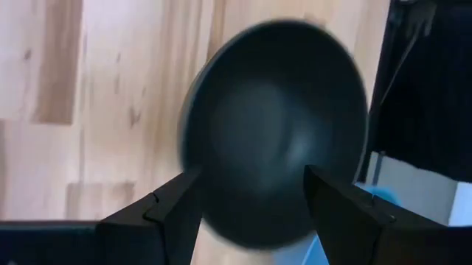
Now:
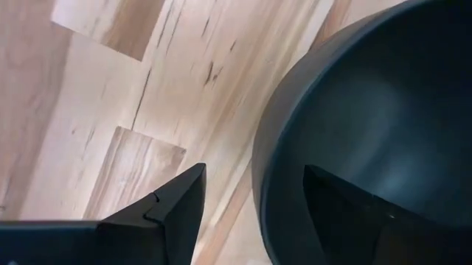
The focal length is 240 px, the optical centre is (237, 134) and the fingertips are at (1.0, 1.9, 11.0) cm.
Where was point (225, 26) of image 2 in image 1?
[132, 79]
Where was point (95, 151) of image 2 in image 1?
[53, 211]
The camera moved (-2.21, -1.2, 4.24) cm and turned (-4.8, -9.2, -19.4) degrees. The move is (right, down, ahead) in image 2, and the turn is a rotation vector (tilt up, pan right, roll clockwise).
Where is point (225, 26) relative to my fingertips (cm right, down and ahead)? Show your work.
Match in image 1: (132, 79)
Lens distortion: small
Without the rotation = (132, 79) rotated by (4.8, 9.2, 19.4) degrees = (199, 36)
Shift in x = 199 − 225 = -26 px
Pixels from centre = 199 − 237 = -38 px
Depth = (focal length × move right − pixels from centre × move ahead) / shift = (240 × (-2.21) − (-38) × 4.24) / (-26) = (-530.4 − (-161.12)) / (-26) = -369.28 / (-26) = 14.2 cm
Right of the camera = (x − centre x) × depth / focal length = (225 − 237) × 14.2 / 240 = -0.7 cm
Down from the camera = (y − centre y) × depth / focal length = (26 − 134) × 14.2 / 240 = -6.4 cm
From the fingertips = (right, down, depth) − fingertips = (-0.7, -6.4, 14.2) − (1.0, 1.9, 11.0) = (-1.7, -8.3, 3.2) cm
Between the fingers? no
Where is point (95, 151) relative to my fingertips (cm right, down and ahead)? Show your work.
Match in image 1: (53, 211)
Lens distortion: small
Without the rotation = (53, 211) rotated by (4.8, 9.2, 19.4) degrees = (99, 132)
Shift in y = 132 − 151 = -19 px
Pixels from centre = 132 − 134 = -2 px
Depth = (focal length × move down − pixels from centre × move ahead) / shift = (240 × (-1.2) − (-2) × 4.24) / (-19) = (-288 − (-8.48)) / (-19) = -279.52 / (-19) = 14.7 cm
Right of the camera = (x − centre x) × depth / focal length = (95 − 237) × 14.7 / 240 = -8.7 cm
Down from the camera = (y − centre y) × depth / focal length = (151 − 134) × 14.7 / 240 = 1.0 cm
From the fingertips = (right, down, depth) − fingertips = (-8.7, 1.0, 14.7) − (1.0, 1.9, 11.0) = (-9.7, -0.9, 3.7) cm
Between the fingers? no
